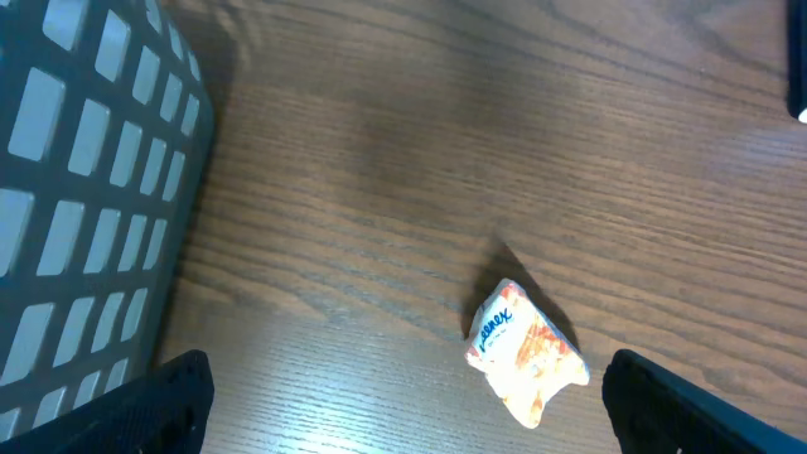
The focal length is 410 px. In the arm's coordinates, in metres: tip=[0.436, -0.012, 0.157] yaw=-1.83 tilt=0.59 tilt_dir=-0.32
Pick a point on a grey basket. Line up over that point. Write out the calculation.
Grey basket: at (107, 111)
Spot straight below the gripper: (395, 316)
Gap right in the image ≈ -0.108 m
Gap up in the image ≈ 0.082 m
Image right, in the arm's axes = (cos(yaw), sin(yaw)) = (cos(-1.83), sin(-1.83)) = (-0.256, -0.967)
Image up, in the arm's axes = (-sin(yaw), cos(yaw)) = (0.967, -0.256)
Move = gap right × image right + gap up × image up = -0.108 × (-0.256, -0.967) + 0.082 × (0.967, -0.256) = (0.107, 0.083) m
New position = tip + move = (0.436, -0.012) + (0.107, 0.083) = (0.543, 0.071) m
Length of the move = √(0.107² + 0.083²) = 0.135 m
Lined up already (within 0.02 m)? 0.135 ≥ 0.02, so no
